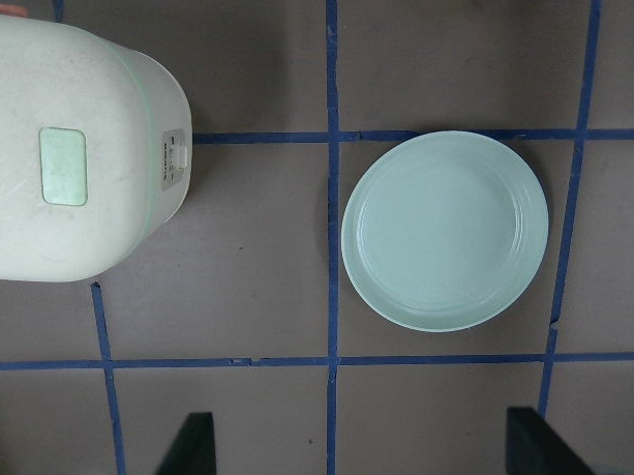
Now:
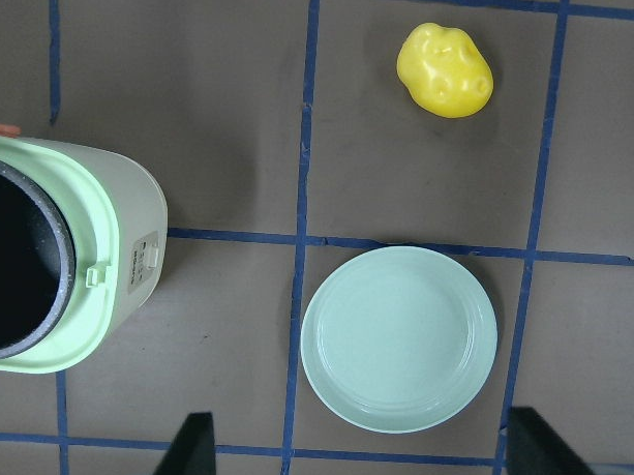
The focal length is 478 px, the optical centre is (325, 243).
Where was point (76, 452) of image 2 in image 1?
[121, 375]
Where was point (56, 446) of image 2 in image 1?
[101, 371]
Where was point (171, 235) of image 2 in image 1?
[196, 141]
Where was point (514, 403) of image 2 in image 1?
[565, 295]
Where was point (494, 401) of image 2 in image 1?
[545, 293]
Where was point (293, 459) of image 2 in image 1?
[339, 368]
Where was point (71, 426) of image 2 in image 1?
[114, 350]
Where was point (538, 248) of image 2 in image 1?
[589, 127]
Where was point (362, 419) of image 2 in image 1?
[409, 321]
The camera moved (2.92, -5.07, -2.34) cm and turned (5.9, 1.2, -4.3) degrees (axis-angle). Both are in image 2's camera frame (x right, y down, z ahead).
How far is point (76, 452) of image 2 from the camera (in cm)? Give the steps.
In image 1: (121, 375)
Lens distortion: small
Corrected for the turn = (121, 375) rotated by (-5.9, -1.2, 4.3) degrees = (90, 414)
Parallax in y = 414 - 452 = -38 px
Pixels from centre = 414 - 243 = 171 px
Depth = (focal length * move down - pixels from centre * move ahead) / parallax = (478 * (-5.07) - 171 * (-2.34)) / (-38) = (-2423.46 - (-400.14)) / (-38) = -2023.32 / (-38) = 53.2 cm
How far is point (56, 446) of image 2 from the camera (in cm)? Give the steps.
In image 1: (101, 371)
Lens distortion: small
Corrected for the turn = (101, 371) rotated by (-5.9, -1.2, 4.3) degrees = (70, 408)
Parallax in y = 408 - 446 = -38 px
Pixels from centre = 408 - 243 = 165 px
Depth = (focal length * move down - pixels from centre * move ahead) / parallax = (478 * (-5.07) - 165 * (-2.34)) / (-38) = (-2423.46 - (-386.1)) / (-38) = -2037.36 / (-38) = 53.6 cm
